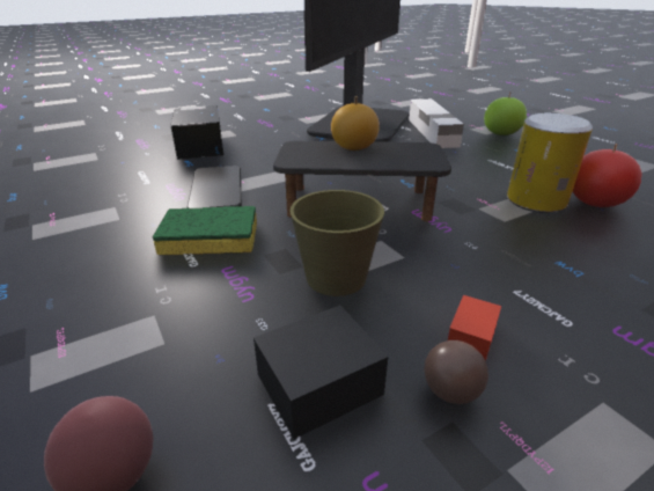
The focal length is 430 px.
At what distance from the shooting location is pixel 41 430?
28.6 centimetres

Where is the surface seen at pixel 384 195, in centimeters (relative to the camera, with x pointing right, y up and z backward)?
(8.1, 7.1, -60.5)

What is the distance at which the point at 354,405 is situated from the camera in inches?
11.86

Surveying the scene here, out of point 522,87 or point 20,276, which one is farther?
point 522,87

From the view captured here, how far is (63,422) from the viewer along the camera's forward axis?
0.232 metres

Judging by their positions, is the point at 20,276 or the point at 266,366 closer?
the point at 266,366

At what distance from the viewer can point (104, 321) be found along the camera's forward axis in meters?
0.379

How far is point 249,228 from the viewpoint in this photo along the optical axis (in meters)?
0.473

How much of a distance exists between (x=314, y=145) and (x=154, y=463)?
42.5 cm

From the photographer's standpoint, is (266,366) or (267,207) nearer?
(266,366)

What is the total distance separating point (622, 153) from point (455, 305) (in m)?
0.331

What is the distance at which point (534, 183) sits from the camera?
0.541 meters

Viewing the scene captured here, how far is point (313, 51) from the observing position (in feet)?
1.961

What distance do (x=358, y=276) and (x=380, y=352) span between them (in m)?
0.115

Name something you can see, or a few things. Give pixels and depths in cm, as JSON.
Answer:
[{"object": "can", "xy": [548, 161], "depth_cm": 52.1}, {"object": "box", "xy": [197, 132], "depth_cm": 71.5}, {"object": "cup", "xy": [337, 250], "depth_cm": 37.3}, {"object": "block", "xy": [475, 323], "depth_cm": 34.8}]

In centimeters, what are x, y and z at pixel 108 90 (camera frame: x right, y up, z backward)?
(-64.0, 45.2, -121.8)

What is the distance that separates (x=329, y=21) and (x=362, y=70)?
0.794 feet

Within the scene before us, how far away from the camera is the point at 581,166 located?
1.815 feet
